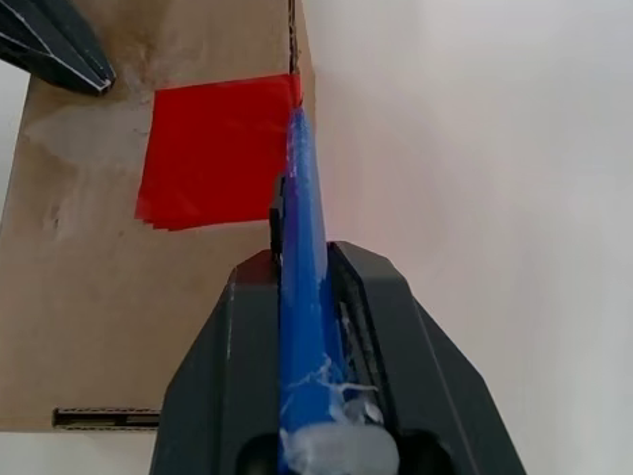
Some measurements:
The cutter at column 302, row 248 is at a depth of 80 mm.
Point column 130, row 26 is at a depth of 167 mm.
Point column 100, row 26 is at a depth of 168 mm.
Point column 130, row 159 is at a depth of 149 mm.
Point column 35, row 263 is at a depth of 140 mm.
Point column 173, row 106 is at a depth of 154 mm.
